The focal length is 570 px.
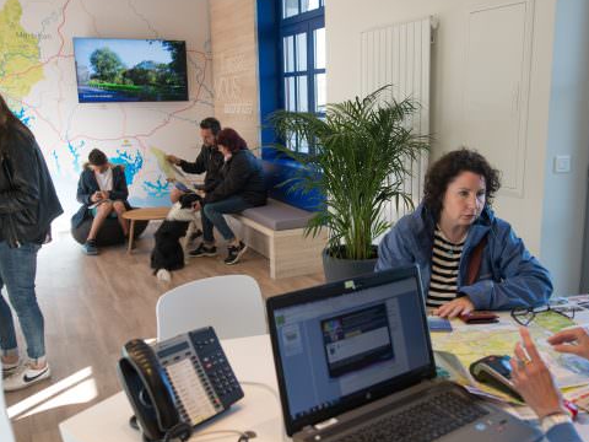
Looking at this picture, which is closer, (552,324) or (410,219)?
(552,324)

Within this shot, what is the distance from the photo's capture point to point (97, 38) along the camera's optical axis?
6767 mm

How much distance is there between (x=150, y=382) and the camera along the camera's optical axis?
1252mm

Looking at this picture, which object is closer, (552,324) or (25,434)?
(552,324)

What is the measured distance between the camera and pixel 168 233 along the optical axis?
17.2ft

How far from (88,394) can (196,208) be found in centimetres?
272

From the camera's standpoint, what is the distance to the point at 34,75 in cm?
662

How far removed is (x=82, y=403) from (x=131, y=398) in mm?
1938

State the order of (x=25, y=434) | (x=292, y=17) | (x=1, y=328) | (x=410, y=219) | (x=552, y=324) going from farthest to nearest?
(x=292, y=17)
(x=1, y=328)
(x=25, y=434)
(x=410, y=219)
(x=552, y=324)

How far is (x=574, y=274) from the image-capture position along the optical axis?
338 centimetres

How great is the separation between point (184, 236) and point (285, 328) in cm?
499

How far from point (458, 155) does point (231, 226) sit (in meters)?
4.22

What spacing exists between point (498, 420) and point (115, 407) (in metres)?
0.93

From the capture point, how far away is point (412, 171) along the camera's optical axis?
4124mm

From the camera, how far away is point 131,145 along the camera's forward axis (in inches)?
284

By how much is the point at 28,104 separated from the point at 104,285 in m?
2.95

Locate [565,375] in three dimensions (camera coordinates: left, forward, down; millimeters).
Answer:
(-724, 1501, 412)

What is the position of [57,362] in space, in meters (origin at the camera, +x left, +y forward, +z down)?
(1.42, 3.46, 0.85)

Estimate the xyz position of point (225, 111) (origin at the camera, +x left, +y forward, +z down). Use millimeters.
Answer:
(880, 7283, -1402)

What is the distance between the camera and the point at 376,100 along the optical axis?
4340 mm

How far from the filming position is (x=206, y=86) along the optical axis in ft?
24.5

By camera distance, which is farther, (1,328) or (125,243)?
(125,243)

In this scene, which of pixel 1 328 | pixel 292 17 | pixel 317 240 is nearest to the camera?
pixel 1 328
